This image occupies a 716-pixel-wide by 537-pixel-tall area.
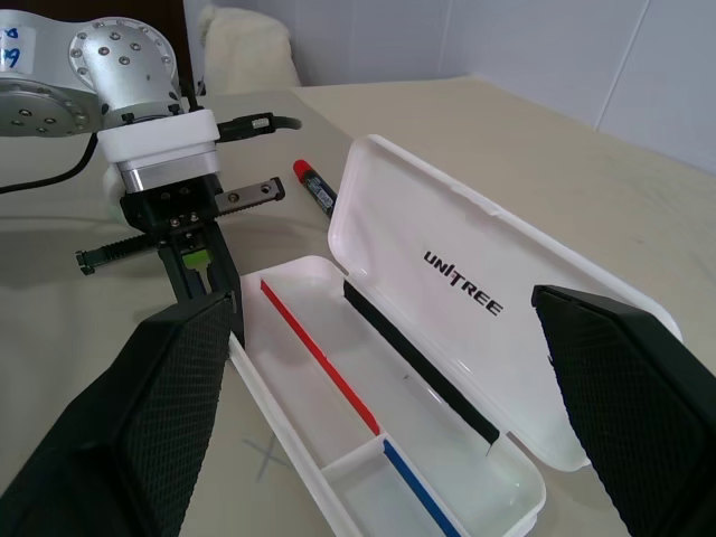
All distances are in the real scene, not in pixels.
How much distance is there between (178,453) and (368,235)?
209 millimetres

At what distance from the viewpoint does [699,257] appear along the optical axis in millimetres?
412

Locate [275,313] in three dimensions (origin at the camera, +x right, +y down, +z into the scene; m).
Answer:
(-0.049, 0.029, 0.281)

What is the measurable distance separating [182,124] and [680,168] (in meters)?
0.641

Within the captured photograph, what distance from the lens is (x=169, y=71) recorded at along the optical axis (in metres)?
0.256

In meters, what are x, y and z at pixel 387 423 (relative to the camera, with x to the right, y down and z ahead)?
(0.019, 0.082, 0.231)

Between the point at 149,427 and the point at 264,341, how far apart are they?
0.204 meters

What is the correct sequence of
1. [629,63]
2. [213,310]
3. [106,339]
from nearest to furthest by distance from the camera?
[213,310] → [106,339] → [629,63]

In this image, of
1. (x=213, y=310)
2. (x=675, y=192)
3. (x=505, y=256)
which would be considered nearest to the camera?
(x=213, y=310)

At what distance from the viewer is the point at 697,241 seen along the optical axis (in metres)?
0.437

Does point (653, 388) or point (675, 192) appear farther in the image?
point (675, 192)

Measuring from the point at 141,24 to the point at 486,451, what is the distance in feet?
1.014

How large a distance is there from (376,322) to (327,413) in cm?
6.5

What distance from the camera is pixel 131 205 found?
23.5cm

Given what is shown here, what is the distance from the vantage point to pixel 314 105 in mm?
631

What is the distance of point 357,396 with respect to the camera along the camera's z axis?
0.235m

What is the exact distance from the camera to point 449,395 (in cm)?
23.1

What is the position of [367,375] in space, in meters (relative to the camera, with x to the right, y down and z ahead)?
(0.009, 0.061, 0.251)

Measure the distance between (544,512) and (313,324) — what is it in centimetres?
15.7

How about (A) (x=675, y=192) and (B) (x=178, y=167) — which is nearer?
(B) (x=178, y=167)

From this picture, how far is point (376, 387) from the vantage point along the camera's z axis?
0.245m

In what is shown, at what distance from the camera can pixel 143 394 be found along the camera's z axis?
61 millimetres
